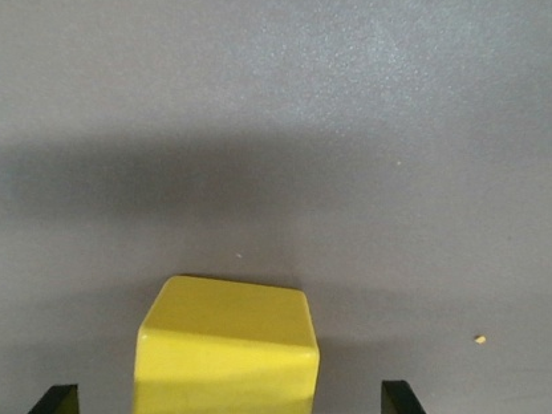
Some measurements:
[request] Straight-line distance, gripper fingertips to the yellow block? (Unit: cm) Number only.
[reply] 3.4
